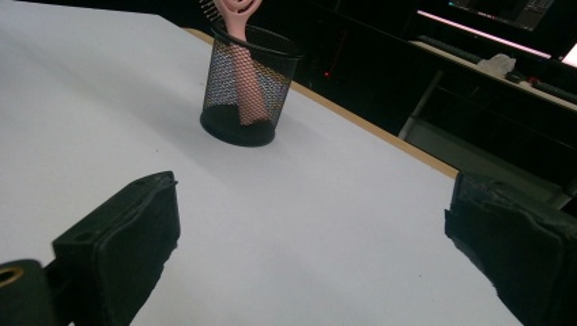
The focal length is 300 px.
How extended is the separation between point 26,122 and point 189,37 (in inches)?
14.80

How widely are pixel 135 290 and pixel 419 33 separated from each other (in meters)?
1.704

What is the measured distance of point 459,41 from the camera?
140.7 cm

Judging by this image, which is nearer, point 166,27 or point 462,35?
point 166,27

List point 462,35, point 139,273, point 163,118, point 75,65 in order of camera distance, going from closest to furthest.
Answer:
point 139,273, point 163,118, point 75,65, point 462,35

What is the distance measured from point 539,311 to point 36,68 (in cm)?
40.5

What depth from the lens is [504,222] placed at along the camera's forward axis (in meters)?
0.067

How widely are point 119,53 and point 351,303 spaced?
0.407 metres

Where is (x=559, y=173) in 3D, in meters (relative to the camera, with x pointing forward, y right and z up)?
(1.414, 1.310, -0.050)

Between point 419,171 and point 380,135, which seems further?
point 380,135

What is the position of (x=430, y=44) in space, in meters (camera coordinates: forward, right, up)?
(1.336, 0.649, 0.540)

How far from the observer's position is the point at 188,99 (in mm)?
345

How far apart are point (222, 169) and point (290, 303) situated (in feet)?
0.421

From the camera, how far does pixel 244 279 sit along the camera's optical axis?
0.177 m

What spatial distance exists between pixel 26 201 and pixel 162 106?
16.4 cm

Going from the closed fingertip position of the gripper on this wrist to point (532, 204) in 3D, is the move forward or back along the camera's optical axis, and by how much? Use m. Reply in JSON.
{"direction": "back", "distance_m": 0.047}

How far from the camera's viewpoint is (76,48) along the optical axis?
0.363 meters

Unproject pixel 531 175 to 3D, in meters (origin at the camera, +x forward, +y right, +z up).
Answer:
(1.462, 1.213, -0.065)

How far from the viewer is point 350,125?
0.439 metres

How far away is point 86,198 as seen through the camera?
18.8 cm

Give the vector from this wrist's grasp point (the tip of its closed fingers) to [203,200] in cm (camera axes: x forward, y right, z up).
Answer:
(10.7, -7.2, -2.1)

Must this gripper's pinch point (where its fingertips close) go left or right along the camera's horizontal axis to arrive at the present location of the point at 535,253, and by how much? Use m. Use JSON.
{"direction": "right", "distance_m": 0.041}

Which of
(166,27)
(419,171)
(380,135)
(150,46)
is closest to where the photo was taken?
(419,171)

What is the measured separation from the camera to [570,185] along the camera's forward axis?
53.09 inches

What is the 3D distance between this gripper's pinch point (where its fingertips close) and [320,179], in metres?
0.182

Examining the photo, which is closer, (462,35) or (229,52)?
(229,52)

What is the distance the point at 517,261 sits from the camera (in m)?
0.063
